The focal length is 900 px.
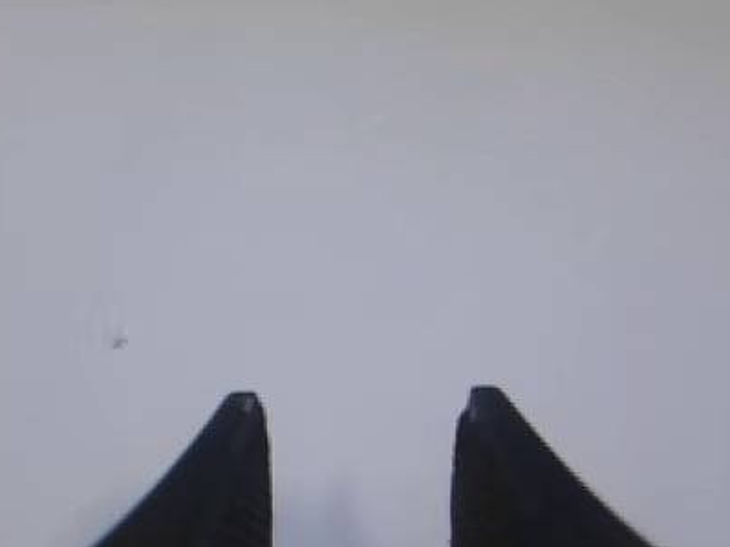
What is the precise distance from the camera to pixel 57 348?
1.191 feet

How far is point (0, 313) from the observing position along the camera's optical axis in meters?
0.371

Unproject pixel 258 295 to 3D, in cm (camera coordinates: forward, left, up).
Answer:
(37.8, 4.5, -0.9)

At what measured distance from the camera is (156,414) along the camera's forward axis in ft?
1.146

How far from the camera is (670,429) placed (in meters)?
0.350

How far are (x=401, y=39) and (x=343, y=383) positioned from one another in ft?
0.645

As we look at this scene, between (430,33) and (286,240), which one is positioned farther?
(430,33)

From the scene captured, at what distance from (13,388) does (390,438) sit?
148mm

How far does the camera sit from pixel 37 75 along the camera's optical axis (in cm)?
44.2

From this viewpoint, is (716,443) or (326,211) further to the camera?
(326,211)

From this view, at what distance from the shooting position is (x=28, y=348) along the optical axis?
36.3 centimetres

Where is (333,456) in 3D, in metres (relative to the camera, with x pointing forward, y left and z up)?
(0.342, 0.012, -0.069)

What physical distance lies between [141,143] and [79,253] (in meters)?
0.065

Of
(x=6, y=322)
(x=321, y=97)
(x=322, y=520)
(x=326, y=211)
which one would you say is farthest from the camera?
(x=321, y=97)

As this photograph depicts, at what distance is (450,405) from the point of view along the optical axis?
353mm

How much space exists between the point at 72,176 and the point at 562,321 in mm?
227

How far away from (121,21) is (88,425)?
223 millimetres

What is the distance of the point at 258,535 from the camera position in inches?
4.24

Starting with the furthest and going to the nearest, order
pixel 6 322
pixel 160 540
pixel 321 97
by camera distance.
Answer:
pixel 321 97
pixel 6 322
pixel 160 540

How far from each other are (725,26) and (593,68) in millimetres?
80

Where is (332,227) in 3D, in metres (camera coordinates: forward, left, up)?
(0.396, 0.015, 0.020)

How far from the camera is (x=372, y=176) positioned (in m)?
0.412

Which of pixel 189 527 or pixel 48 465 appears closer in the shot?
pixel 189 527
